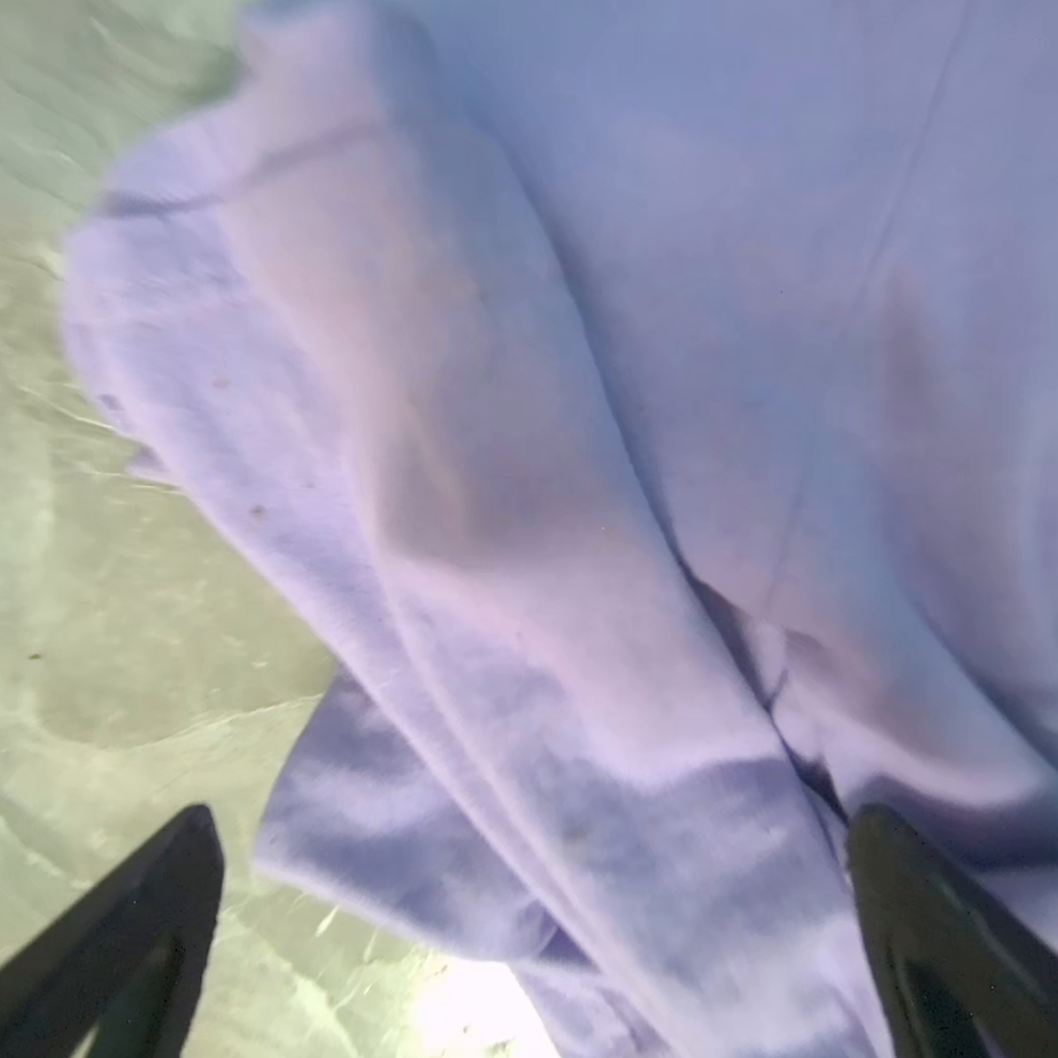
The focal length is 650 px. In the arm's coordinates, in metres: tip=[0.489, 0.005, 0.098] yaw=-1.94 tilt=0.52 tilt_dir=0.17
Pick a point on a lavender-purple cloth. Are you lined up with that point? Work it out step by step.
Lavender-purple cloth: at (744, 320)
Spot straight below the gripper: (589, 709)
Offset right in the image ≈ 0.032 m
Offset up in the image ≈ 0.081 m
Image right, in the arm's axes = (cos(yaw), sin(yaw)) = (cos(-1.94), sin(-1.94)) = (-0.361, -0.933)
Image up, in the arm's axes = (-sin(yaw), cos(yaw)) = (0.933, -0.361)
Move = offset right × image right + offset up × image up = 0.032 × (-0.361, -0.933) + 0.081 × (0.933, -0.361) = (0.064, -0.059) m
New position = tip + move = (0.489, 0.005) + (0.064, -0.059) = (0.553, -0.054) m
Distance to move = √(0.064² + (-0.059)²) = 0.087 m
Lined up (within 0.02 m)? 0.087 ≥ 0.02, so no
